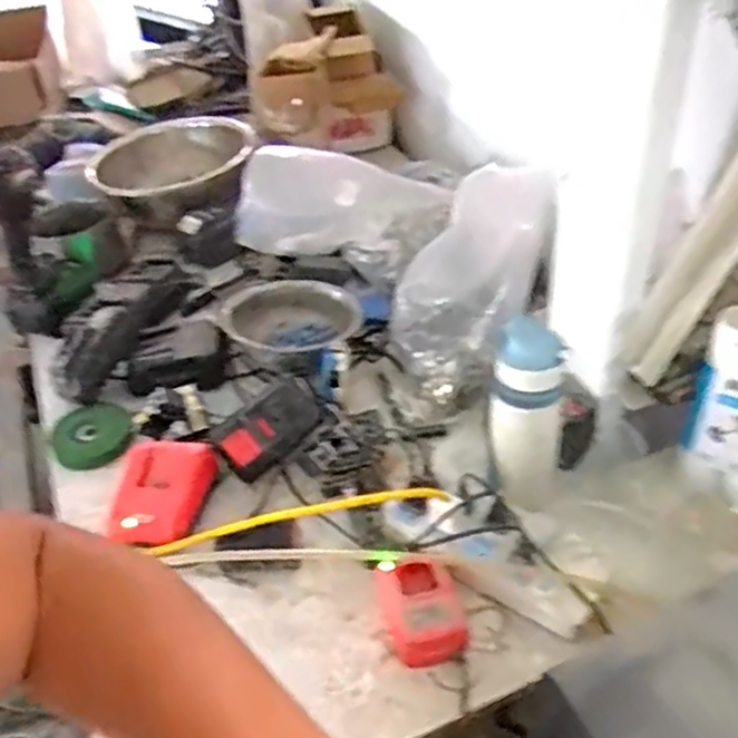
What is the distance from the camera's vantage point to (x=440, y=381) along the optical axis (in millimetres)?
940

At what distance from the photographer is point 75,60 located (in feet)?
6.789

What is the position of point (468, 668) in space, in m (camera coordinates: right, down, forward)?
(0.091, 0.274, 0.704)

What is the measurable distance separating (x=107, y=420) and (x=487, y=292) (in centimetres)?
49.7

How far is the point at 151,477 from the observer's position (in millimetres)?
835

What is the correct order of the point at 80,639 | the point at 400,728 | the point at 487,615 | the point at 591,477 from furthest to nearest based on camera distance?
1. the point at 591,477
2. the point at 487,615
3. the point at 400,728
4. the point at 80,639

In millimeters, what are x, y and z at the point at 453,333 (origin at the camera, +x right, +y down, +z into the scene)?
(103, -43, 937)

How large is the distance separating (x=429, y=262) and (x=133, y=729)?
752 mm

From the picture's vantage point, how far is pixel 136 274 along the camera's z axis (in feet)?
3.978

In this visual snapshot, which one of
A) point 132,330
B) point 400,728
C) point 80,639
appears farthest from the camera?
point 132,330

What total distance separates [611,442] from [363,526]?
0.318 metres

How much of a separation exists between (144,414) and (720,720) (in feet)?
2.294

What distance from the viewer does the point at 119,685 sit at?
0.281 meters

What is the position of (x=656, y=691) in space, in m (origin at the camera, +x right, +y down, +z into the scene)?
(0.176, 0.198, 0.471)

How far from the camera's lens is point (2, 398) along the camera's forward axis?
1400mm

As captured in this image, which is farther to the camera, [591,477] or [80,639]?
[591,477]

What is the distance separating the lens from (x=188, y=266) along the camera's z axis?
1.256 m

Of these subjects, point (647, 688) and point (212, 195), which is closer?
point (647, 688)

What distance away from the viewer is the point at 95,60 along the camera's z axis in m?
2.058

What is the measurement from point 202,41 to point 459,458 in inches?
62.27

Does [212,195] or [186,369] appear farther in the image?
[212,195]

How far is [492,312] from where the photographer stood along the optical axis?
2.991 feet

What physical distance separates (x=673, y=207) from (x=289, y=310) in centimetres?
52.0
